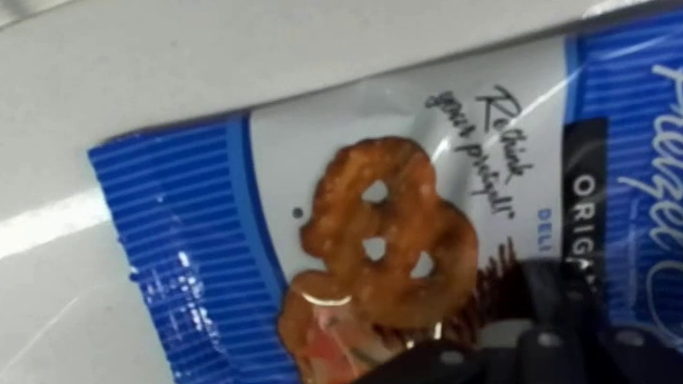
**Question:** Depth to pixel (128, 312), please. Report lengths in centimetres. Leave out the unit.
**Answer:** 18.4

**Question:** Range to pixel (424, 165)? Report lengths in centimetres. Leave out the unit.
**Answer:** 15.9

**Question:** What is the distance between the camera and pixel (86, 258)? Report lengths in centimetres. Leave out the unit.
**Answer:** 18.1

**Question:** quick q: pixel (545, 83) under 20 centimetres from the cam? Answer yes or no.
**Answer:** Yes.

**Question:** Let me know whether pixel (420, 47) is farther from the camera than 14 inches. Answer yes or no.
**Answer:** No.

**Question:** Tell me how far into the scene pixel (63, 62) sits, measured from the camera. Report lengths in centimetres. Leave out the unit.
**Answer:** 16.7

